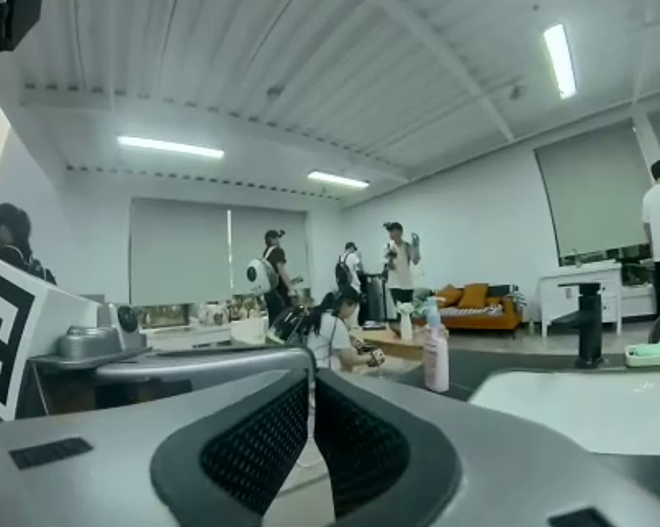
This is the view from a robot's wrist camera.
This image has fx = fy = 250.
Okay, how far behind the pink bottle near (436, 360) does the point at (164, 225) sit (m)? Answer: 3.05 meters
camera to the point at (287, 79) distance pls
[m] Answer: 1.97 meters
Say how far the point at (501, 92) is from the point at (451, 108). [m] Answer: 0.65 meters
